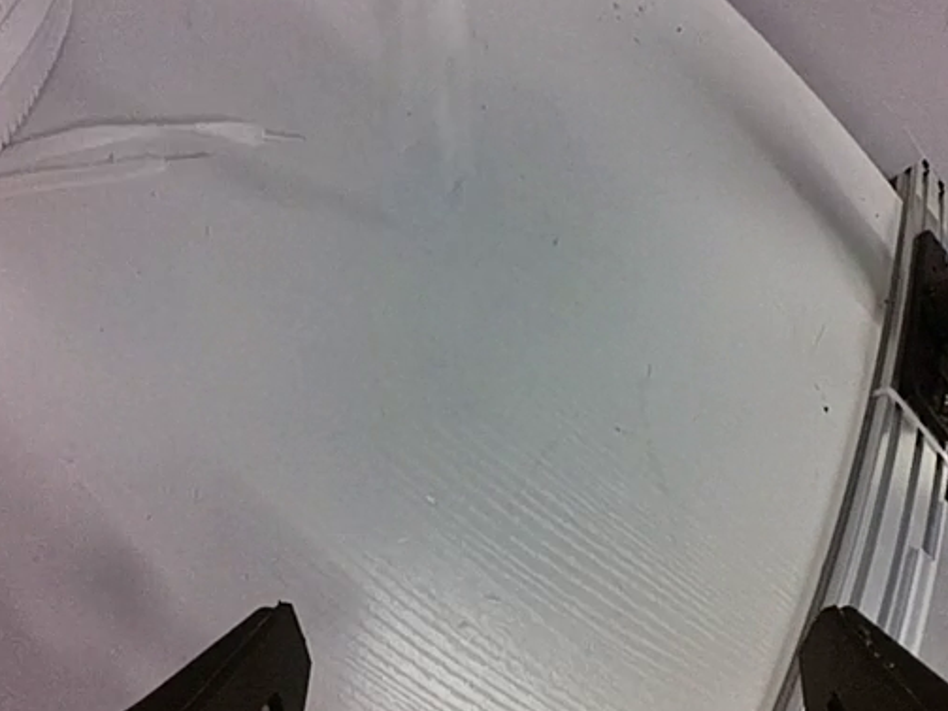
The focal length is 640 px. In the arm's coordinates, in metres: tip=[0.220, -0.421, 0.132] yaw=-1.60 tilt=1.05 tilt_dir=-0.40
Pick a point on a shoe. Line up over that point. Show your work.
Shoe: pixel (32, 40)
Going straight down, the gripper lands at: (362, 632)
Offset right in the picture ≈ -0.172 m
Offset up in the picture ≈ 0.169 m
Picture right, in the arm's axes = (cos(yaw), sin(yaw)) = (cos(-1.60), sin(-1.60)) = (-0.029, -1.000)
Picture up, in the arm's axes = (-sin(yaw), cos(yaw)) = (1.000, -0.029)
Move = offset right × picture right + offset up × picture up = -0.172 × (-0.029, -1.000) + 0.169 × (1.000, -0.029) = (0.174, 0.167) m
Goal = tip + move = (0.220, -0.421) + (0.174, 0.167) = (0.394, -0.254) m
Distance to move = √(0.174² + 0.167²) = 0.241 m
Lined up before moving (within 0.02 m)? 0.241 ≥ 0.02, so no
